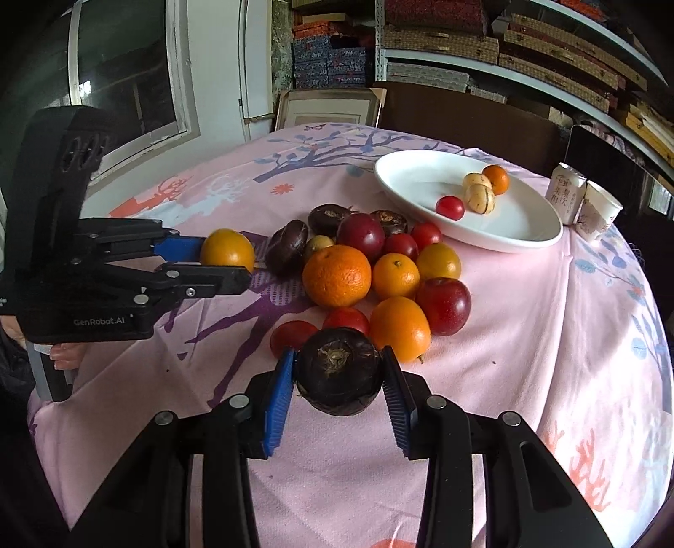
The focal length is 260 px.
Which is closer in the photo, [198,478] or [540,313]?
[198,478]

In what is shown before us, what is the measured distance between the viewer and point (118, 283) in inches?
3.65

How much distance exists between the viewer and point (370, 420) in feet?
0.43

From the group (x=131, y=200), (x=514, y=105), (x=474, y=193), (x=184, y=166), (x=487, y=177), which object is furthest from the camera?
(x=184, y=166)

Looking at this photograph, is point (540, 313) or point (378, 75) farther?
point (378, 75)

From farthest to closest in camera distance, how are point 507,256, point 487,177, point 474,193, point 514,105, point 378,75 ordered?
point 378,75, point 514,105, point 487,177, point 474,193, point 507,256

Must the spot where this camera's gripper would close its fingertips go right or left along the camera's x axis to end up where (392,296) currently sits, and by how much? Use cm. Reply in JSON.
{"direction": "right", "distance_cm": 3.5}

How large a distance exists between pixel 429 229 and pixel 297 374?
172mm

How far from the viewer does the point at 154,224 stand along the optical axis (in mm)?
160

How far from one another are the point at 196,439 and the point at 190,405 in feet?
0.29

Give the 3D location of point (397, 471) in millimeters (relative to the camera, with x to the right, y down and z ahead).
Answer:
(31, 95, 108)

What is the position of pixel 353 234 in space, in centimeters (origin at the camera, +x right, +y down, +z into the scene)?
(1.1, -4.1, 19.8)

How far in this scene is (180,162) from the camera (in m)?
1.04

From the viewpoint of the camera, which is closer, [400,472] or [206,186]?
[400,472]

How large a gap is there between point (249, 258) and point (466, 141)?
115.3 cm

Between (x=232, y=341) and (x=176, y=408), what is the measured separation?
63 mm

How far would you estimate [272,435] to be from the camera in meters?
0.07

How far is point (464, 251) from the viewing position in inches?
9.14

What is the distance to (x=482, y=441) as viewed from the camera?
0.06m

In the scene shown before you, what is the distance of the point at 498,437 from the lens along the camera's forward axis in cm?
6.0

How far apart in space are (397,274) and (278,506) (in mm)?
156

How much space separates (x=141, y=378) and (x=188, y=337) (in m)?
0.05

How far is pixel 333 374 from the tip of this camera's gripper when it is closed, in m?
0.02

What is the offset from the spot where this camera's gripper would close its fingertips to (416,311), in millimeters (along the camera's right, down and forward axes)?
(44, -23, 16)

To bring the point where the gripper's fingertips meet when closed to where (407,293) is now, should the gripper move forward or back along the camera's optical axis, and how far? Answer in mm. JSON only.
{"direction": "forward", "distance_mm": 42}

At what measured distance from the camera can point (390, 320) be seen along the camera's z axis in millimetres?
145

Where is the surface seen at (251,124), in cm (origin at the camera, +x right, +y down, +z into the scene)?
(-51.5, -96.1, 124.6)
